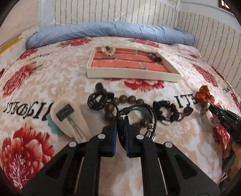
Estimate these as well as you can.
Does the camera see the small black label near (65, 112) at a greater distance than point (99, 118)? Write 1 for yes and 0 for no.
0
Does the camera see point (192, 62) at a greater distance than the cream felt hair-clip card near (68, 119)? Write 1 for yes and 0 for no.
1
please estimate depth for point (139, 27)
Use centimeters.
74.1 cm.
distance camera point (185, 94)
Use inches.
10.3 in.
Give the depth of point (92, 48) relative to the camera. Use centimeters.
45.4 cm.
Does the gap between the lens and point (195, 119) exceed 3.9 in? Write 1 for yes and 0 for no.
1
